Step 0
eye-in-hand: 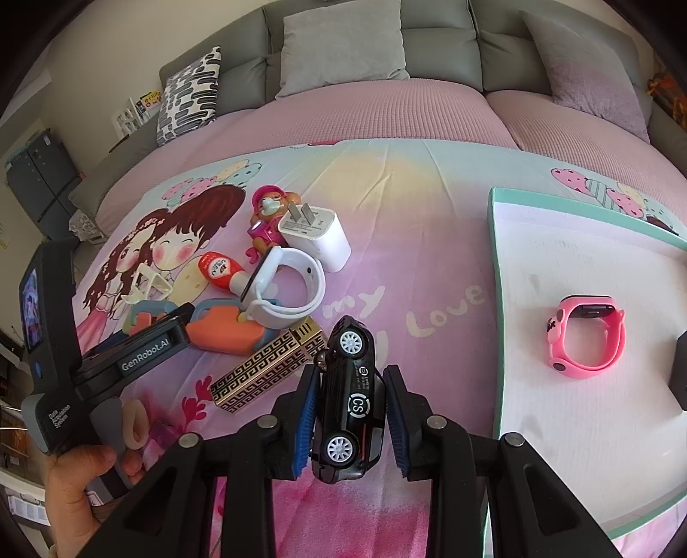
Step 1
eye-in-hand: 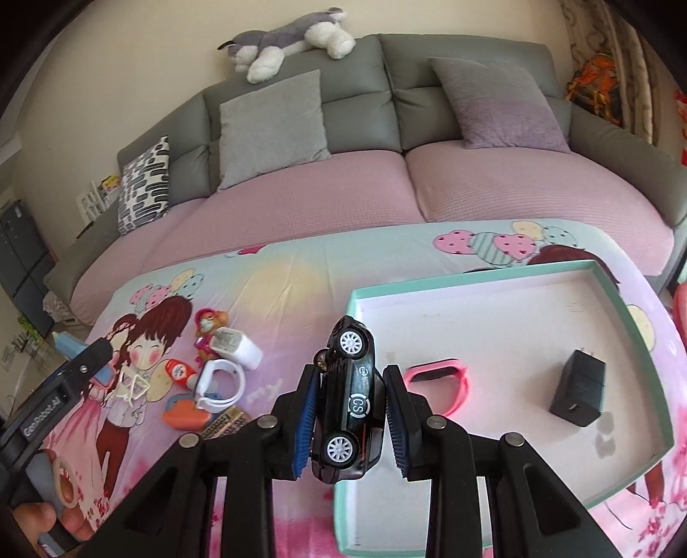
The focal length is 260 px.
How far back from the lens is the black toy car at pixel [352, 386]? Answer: 0.098 m.
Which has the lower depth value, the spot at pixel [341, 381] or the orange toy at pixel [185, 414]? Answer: The spot at pixel [341, 381].
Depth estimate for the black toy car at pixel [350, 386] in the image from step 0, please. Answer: 0.098 m.
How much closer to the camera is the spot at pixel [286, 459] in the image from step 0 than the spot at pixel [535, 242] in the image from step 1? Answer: 0.223 m.
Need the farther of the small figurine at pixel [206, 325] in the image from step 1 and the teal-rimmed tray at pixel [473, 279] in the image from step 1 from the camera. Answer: The small figurine.
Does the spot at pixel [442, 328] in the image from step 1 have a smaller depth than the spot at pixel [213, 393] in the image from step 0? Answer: Nope.
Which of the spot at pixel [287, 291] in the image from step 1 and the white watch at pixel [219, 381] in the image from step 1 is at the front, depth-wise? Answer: The white watch at pixel [219, 381] in the image from step 1.
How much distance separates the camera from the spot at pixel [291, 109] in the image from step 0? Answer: 0.490 m.
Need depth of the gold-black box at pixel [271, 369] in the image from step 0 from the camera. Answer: 0.144 m.
